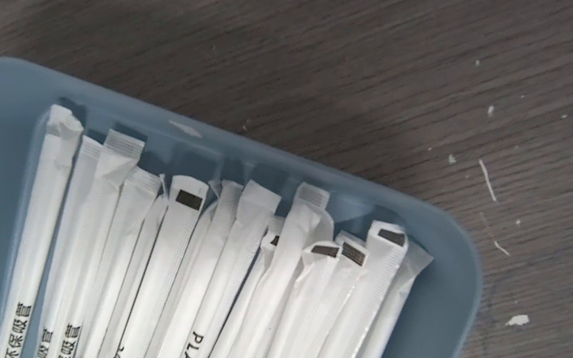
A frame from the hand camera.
The z-distance from the camera to the surface at (168,161) is 0.16 m.
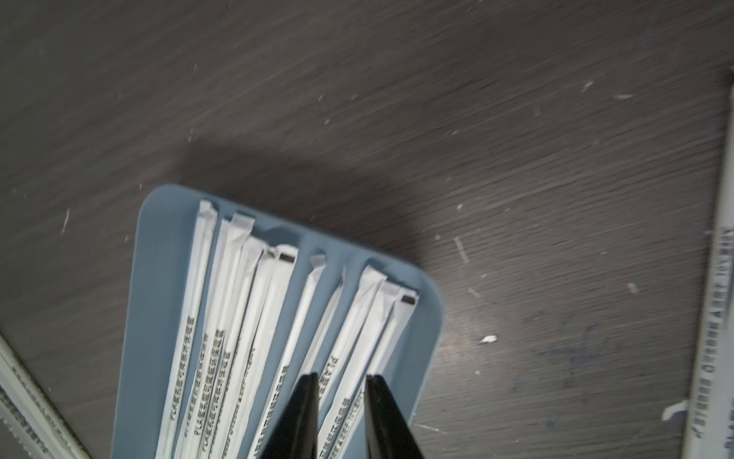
The z-distance from the camera to the surface at (70,368) is 0.25 m.
